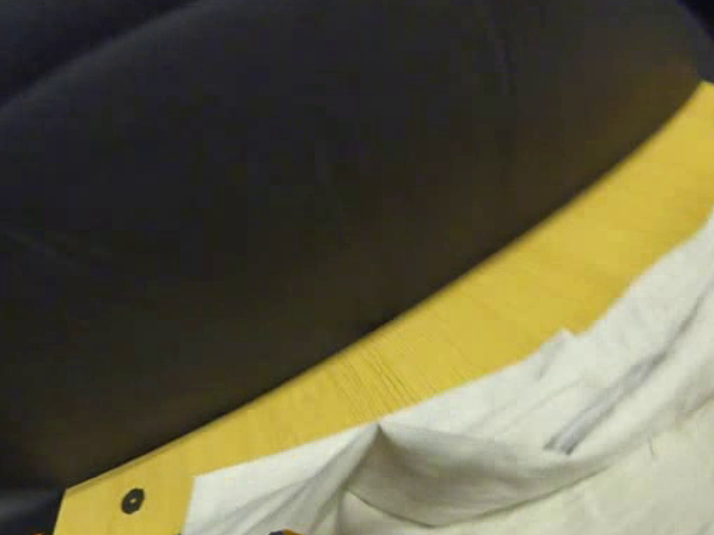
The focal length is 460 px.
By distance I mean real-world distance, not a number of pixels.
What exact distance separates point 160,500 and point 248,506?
8.3 centimetres

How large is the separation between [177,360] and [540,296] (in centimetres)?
25.5

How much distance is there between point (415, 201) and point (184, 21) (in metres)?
0.165

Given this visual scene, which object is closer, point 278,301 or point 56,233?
point 56,233

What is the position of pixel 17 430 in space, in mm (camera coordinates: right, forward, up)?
(-211, 208, -118)

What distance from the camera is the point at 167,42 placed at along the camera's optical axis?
0.153m

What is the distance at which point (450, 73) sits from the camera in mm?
235

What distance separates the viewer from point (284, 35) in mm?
179

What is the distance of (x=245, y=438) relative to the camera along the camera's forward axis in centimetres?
28.9

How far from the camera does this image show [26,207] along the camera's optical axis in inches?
5.96

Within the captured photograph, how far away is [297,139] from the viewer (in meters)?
0.207

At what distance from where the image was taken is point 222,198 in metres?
0.204

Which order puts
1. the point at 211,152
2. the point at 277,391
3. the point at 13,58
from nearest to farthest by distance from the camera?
the point at 13,58 → the point at 211,152 → the point at 277,391

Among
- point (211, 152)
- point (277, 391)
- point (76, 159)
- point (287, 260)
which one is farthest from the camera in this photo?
point (277, 391)

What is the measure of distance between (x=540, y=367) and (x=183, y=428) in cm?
24.7

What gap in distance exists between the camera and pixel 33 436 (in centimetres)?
21.7

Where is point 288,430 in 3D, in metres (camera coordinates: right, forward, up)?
(-0.041, 0.284, -0.124)

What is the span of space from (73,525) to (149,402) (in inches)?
5.95

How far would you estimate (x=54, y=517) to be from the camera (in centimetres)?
26.8

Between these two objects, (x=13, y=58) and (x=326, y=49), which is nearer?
(x=13, y=58)

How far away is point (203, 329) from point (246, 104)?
0.141 m

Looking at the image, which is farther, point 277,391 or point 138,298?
point 277,391

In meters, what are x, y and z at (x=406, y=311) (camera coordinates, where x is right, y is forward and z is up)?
(0.038, 0.334, -0.034)
